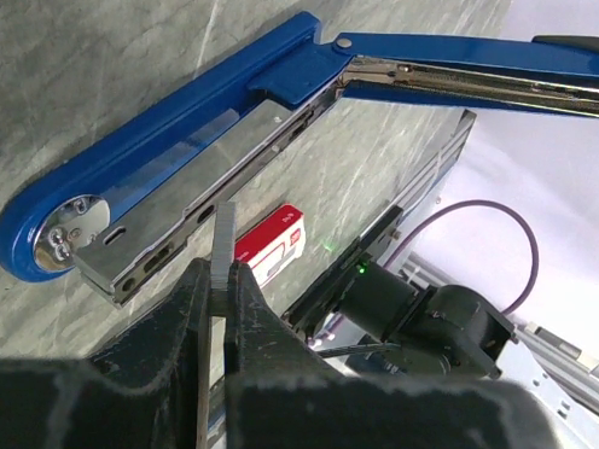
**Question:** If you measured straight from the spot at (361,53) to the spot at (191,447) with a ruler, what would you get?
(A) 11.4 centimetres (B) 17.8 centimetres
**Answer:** B

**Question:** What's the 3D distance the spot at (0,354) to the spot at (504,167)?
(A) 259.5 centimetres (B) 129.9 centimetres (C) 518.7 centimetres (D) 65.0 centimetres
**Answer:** D

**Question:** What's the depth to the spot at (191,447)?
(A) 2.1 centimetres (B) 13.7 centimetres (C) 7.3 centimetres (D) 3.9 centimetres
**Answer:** C

